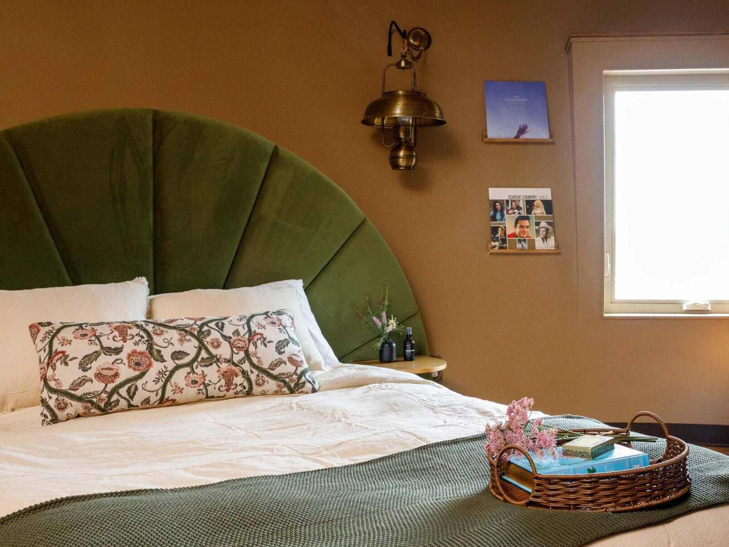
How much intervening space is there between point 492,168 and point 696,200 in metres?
1.08

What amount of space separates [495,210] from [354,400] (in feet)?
5.26

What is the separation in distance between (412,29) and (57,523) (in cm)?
287

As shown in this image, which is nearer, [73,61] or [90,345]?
[90,345]

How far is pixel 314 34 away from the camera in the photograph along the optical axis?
11.9 ft

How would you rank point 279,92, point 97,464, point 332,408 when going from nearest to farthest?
point 97,464, point 332,408, point 279,92

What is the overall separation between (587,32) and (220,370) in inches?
97.4

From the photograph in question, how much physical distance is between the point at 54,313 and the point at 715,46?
3.18 metres

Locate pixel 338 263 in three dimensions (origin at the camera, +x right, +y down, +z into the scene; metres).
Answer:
(-0.12, -0.05, 3.51)

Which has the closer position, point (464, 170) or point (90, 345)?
point (90, 345)

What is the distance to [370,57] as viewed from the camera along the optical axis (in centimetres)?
368

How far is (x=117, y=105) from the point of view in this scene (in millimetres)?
3375

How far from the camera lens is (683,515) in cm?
145

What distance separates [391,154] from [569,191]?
913 mm

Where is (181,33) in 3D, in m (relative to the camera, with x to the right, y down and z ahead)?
(-0.82, -1.09, 3.47)

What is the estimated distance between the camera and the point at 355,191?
3.71 metres

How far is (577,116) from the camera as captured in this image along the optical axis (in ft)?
12.1

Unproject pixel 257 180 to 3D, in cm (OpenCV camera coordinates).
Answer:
(-47, -41, 337)

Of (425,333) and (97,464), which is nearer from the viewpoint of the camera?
(97,464)

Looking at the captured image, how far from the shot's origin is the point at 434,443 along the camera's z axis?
1945 millimetres

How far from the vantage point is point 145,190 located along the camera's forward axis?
10.4ft

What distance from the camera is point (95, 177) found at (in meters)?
3.09

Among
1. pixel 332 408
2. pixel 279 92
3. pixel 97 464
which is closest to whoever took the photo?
pixel 97 464
